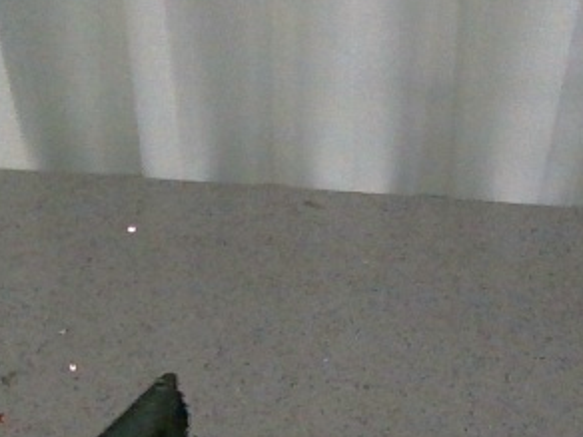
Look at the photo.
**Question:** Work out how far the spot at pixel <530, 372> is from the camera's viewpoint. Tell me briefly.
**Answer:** The distance from the camera to the spot at pixel <530, 372> is 47 centimetres.

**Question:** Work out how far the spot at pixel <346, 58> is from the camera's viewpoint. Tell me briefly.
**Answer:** The distance from the camera to the spot at pixel <346, 58> is 59 centimetres.

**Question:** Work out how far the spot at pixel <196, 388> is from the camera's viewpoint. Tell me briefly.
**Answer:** The distance from the camera to the spot at pixel <196, 388> is 46 centimetres.

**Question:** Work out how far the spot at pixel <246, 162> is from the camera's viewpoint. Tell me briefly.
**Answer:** The distance from the camera to the spot at pixel <246, 162> is 68 centimetres.

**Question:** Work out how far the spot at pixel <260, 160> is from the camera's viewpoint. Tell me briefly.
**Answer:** The distance from the camera to the spot at pixel <260, 160> is 68 centimetres.

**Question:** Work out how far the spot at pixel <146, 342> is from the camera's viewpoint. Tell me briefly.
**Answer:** The distance from the camera to the spot at pixel <146, 342> is 49 centimetres.

